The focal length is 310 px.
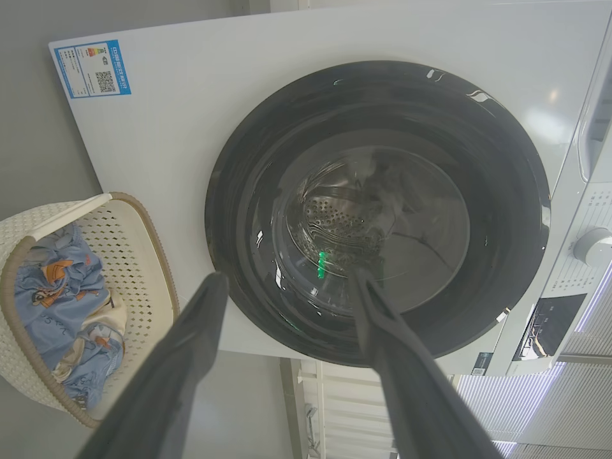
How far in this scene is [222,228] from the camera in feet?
1.565

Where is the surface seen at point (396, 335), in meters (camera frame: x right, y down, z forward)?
(0.022, 0.026, 0.075)

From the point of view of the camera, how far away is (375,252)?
1.789 ft

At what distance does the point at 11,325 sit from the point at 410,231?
1.677 feet

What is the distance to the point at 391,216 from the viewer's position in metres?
0.507

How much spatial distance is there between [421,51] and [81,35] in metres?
0.528

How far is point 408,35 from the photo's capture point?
35.8 centimetres

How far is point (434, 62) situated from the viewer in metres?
0.366

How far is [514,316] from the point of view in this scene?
20.41 inches

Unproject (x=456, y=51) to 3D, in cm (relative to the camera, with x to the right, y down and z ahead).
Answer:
(16.9, -19.9, 35.9)

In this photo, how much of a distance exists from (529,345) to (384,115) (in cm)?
48.8

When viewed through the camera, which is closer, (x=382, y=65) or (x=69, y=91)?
(x=382, y=65)

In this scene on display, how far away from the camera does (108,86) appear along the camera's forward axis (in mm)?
433

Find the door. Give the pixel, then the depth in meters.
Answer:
(245, 146), 0.414 meters

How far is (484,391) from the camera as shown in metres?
2.019

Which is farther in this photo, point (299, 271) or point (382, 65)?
point (299, 271)

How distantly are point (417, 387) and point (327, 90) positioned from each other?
367mm

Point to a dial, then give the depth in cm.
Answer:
(593, 245), 43.0 cm

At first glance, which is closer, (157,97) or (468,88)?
(468,88)
